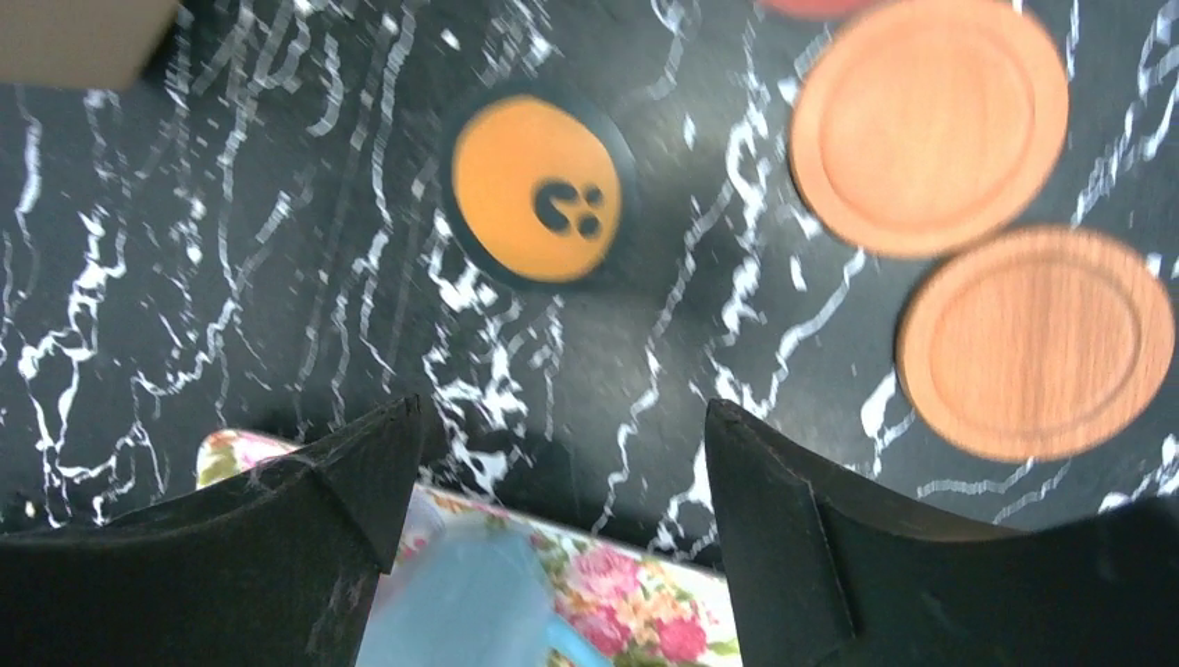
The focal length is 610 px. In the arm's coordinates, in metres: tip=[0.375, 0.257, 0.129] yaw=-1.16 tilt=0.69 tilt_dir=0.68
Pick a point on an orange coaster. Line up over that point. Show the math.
Orange coaster: at (930, 117)
Spot straight below the gripper: (625, 327)
Offset right in the picture ≈ 0.110 m
Offset up in the picture ≈ 0.080 m
Picture right, in the arm's axes = (cos(yaw), sin(yaw)) = (cos(-1.16), sin(-1.16)) = (0.399, -0.917)
Picture up, in the arm's axes = (-sin(yaw), cos(yaw)) = (0.917, 0.399)
Move = offset right × picture right + offset up × picture up = 0.110 × (0.399, -0.917) + 0.080 × (0.917, 0.399) = (0.117, -0.069) m
Target = tip + move = (0.375, 0.257) + (0.117, -0.069) = (0.492, 0.188) m
Length of the move = √(0.117² + (-0.069)²) = 0.136 m
Lined up before moving (within 0.02 m)? 0.136 ≥ 0.02, so no
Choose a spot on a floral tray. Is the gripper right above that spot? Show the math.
Floral tray: at (644, 605)
Spot straight below the gripper: (625, 327)
Offset right in the picture ≈ 0.010 m
Offset up in the picture ≈ -0.134 m
Picture right, in the arm's axes = (cos(yaw), sin(yaw)) = (cos(-1.16), sin(-1.16)) = (0.399, -0.917)
Picture up, in the arm's axes = (-sin(yaw), cos(yaw)) = (0.917, 0.399)
Move = offset right × picture right + offset up × picture up = 0.010 × (0.399, -0.917) + (-0.134) × (0.917, 0.399) = (-0.119, -0.063) m
Target = tip + move = (0.375, 0.257) + (-0.119, -0.063) = (0.256, 0.194) m
Length of the move = √((-0.119)² + (-0.063)²) = 0.135 m
Lined up (within 0.02 m)? 0.135 ≥ 0.02, so no
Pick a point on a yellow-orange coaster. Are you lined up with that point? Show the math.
Yellow-orange coaster: at (538, 163)
Spot straight below the gripper: (625, 327)
Offset right in the picture ≈ -0.035 m
Offset up in the picture ≈ 0.068 m
Picture right, in the arm's axes = (cos(yaw), sin(yaw)) = (cos(-1.16), sin(-1.16)) = (0.399, -0.917)
Picture up, in the arm's axes = (-sin(yaw), cos(yaw)) = (0.917, 0.399)
Move = offset right × picture right + offset up × picture up = -0.035 × (0.399, -0.917) + 0.068 × (0.917, 0.399) = (0.048, 0.059) m
Target = tip + move = (0.375, 0.257) + (0.048, 0.059) = (0.423, 0.316) m
Length of the move = √(0.048² + 0.059²) = 0.076 m
Lined up (within 0.02 m)? 0.076 ≥ 0.02, so no
